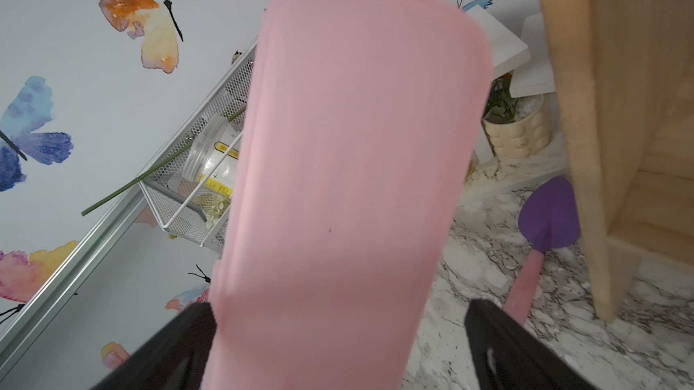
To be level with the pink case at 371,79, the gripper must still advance 0.022 m.
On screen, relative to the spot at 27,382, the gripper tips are higher.
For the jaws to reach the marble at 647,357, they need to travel 0.322 m to the right, 0.206 m down and 0.110 m forward.
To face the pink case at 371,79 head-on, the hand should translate 0.007 m to the right and 0.073 m up.
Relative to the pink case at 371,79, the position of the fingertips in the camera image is lower.
